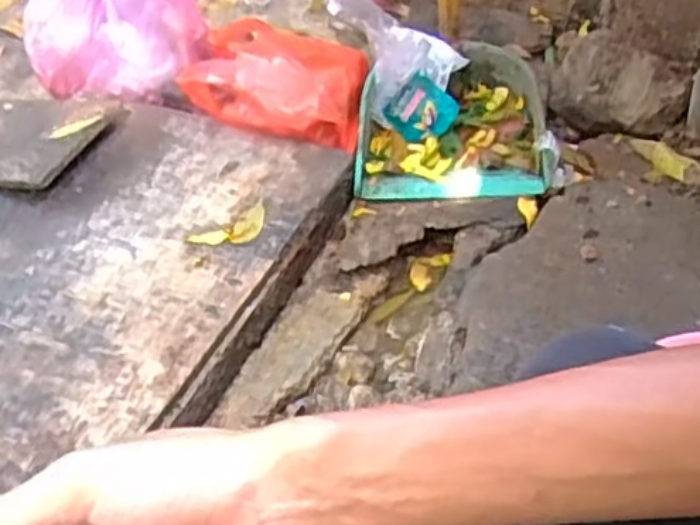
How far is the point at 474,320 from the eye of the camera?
1.017 meters

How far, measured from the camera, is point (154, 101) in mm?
1376

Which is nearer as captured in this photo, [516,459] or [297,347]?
[516,459]

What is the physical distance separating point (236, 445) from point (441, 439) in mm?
80

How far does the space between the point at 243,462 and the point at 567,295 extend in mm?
769

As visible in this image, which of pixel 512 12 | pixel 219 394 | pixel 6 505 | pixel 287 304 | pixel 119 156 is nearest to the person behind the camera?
pixel 6 505

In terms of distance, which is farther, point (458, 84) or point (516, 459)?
point (458, 84)

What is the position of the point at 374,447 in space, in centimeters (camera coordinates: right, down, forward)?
(1.0, 7.4, 34.2)

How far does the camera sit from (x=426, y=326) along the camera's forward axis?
3.564 feet

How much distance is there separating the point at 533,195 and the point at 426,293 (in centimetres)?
21.0

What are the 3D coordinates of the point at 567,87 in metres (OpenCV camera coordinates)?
(0.359, -0.292, 1.361)

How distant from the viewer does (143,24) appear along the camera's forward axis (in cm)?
130.5

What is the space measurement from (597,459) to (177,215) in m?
0.889

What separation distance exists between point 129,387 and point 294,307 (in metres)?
0.235

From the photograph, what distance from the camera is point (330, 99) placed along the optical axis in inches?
48.29

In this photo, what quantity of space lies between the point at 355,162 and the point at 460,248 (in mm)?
211

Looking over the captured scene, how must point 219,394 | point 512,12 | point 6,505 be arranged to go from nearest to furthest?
point 6,505
point 219,394
point 512,12

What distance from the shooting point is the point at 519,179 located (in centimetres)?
119.9

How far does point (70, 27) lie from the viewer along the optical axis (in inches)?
52.34

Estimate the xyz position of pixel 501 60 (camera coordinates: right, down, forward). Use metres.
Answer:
(0.237, -0.318, 1.304)

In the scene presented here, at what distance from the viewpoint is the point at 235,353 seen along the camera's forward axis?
102.8 cm

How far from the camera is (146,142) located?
1.265 meters

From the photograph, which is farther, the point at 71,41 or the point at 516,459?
the point at 71,41
